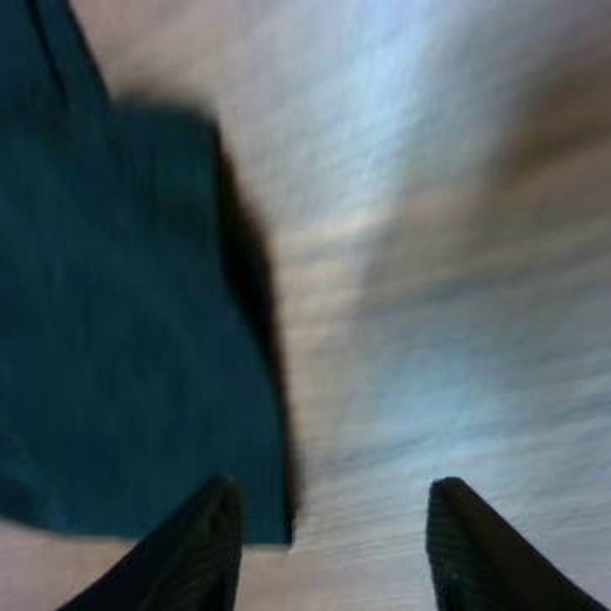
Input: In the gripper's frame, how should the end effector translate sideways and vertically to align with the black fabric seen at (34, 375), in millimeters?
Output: Left 97 mm, down 24 mm.
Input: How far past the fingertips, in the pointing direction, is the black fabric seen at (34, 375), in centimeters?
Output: Approximately 8.0 cm.
